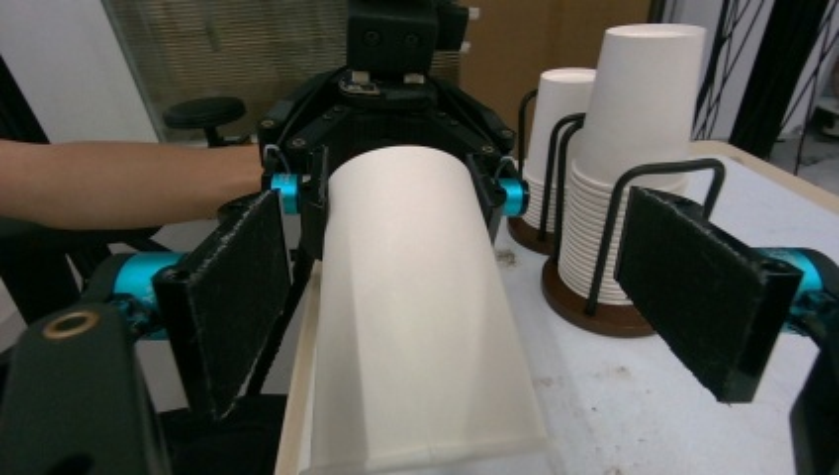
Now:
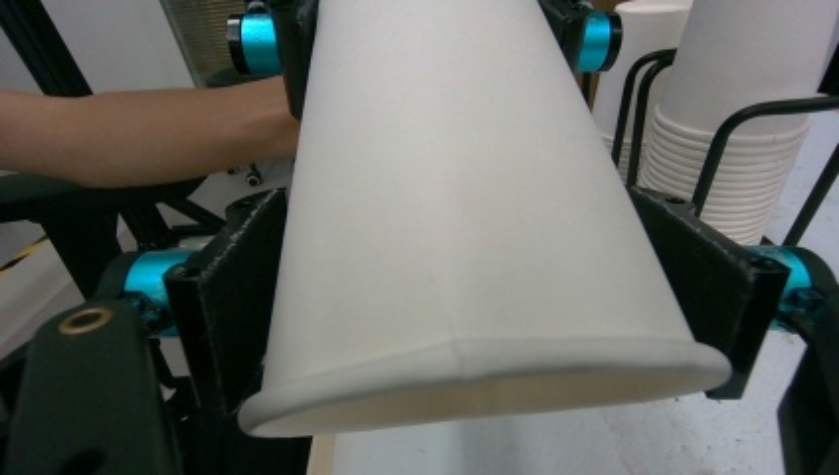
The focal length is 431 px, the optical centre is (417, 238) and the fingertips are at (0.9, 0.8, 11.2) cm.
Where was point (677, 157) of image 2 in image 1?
[590, 204]
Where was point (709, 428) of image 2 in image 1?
[618, 431]
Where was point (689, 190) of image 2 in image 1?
[600, 233]
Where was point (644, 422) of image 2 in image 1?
[567, 429]
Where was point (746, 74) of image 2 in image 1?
[635, 139]
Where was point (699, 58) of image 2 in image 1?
[600, 125]
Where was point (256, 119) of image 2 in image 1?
[234, 183]
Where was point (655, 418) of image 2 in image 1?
[576, 426]
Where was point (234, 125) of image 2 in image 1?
[213, 186]
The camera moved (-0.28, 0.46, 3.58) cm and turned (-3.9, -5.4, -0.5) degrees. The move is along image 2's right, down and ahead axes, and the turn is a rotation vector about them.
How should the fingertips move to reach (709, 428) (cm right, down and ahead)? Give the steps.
In image 1: (618, 431)
Lens distortion: small
Corrected for the turn = (618, 431) rotated by (3.9, 5.4, 0.5) degrees = (662, 407)
Parallax in x = 662 - 709 = -47 px
Pixels from centre = 662 - 417 = 245 px
Depth = (focal length * move right - pixels from centre * move ahead) / parallax = (431 * (-0.28) - 245 * 3.58) / (-47) = (-120.68 - 877.1) / (-47) = -997.78 / (-47) = 21.2 cm
Right of the camera ~ 14.5 cm
Down from the camera ~ 9.5 cm
Offset = (right, down, depth) - fingertips = (14.5, 9.5, 21.2) - (0.9, 0.8, 11.2) = (13.6, 8.7, 10.0) cm
If I closed now, would that point be between the fingertips? no
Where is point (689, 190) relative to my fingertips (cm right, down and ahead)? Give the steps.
In image 1: (600, 233)
Lens distortion: small
Corrected for the turn = (600, 233) rotated by (3.9, 5.4, 0.5) degrees = (651, 205)
Parallax in x = 651 - 689 = -38 px
Pixels from centre = 651 - 417 = 234 px
Depth = (focal length * move right - pixels from centre * move ahead) / parallax = (431 * (-0.28) - 234 * 3.58) / (-38) = (-120.68 - 837.72) / (-38) = -958.4 / (-38) = 25.2 cm
Right of the camera = (x - centre x) * depth / focal length = (689 - 417) * 25.2 / 431 = 15.9 cm
Down from the camera = (y - centre y) * depth / focal length = (190 - 238) * 25.2 / 431 = -2.8 cm
Offset = (right, down, depth) - fingertips = (15.9, -2.8, 25.2) - (0.9, 0.8, 11.2) = (15.0, -3.6, 14.0) cm
If I closed now, would that point be between the fingertips? no
